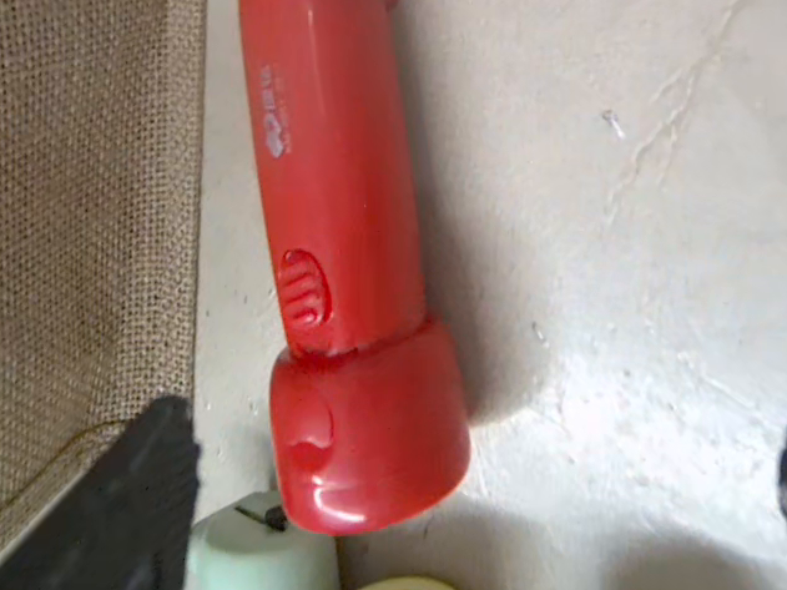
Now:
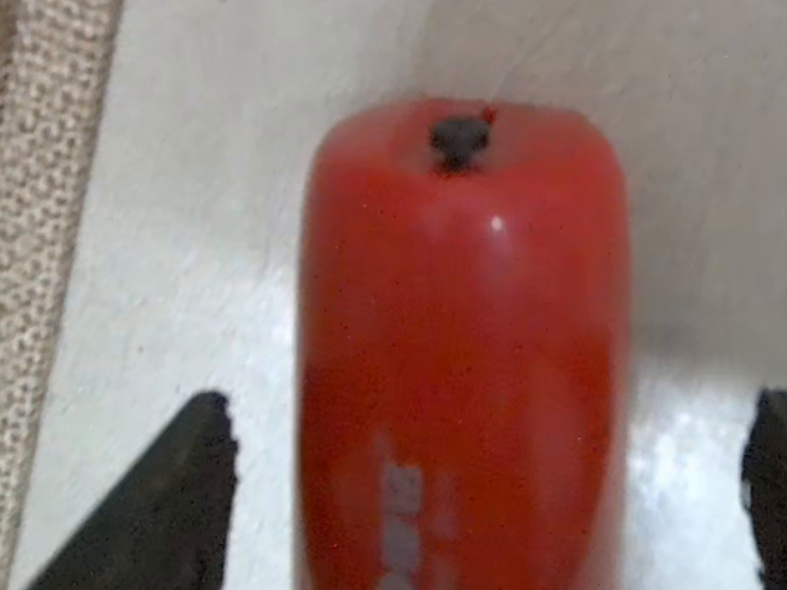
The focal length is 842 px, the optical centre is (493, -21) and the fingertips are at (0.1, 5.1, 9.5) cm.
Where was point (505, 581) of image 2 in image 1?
[305, 110]
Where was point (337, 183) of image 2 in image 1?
out of view
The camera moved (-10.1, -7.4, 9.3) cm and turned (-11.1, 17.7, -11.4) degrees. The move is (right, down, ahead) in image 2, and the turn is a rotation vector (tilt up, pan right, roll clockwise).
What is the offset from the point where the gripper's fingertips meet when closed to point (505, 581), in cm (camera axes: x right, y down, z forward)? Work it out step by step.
Match in image 1: (305, 110)
Lens distortion: small
Without the rotation = (305, 110) rotated by (11.1, -17.7, 11.4) degrees = (-4, -121)
Disparity in y = -121 - 581 = -702 px
Pixels from centre = -121 - (-21) = -100 px
Depth = (focal length · move down - pixels from centre · move ahead) / disparity = (842 · (-7.4) - (-100) · 9.3) / (-702) = (-6230.8 - (-930)) / (-702) = -5300.8 / (-702) = 7.6 cm
Right of the camera ≈ 0.1 cm
Down from the camera ≈ 5.0 cm
From the fingertips = (right, down, depth) - fingertips = (0.1, 5.0, 7.6) - (0.1, 5.1, 9.5) = (0.0, -0.1, -1.9) cm
Would closing now pinch that exact spot? yes
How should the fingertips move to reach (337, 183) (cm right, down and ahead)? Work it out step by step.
Match in image 1: out of view, so can't triangulate
Depth by eye ≈ 8.2 cm
Right of the camera ≈ -1.5 cm
Down from the camera ≈ 1.8 cm
From the fingertips = (right, down, depth) - fingertips = (-1.5, 1.8, 8.2) - (0.1, 5.1, 9.5) = (-1.6, -3.3, -1.3) cm
Would closing now pinch that exact spot? no
